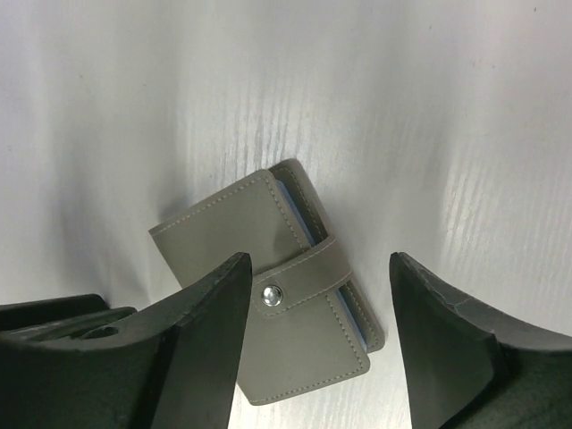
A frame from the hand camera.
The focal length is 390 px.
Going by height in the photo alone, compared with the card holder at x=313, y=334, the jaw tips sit higher.
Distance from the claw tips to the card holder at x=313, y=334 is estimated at 1.9 inches.
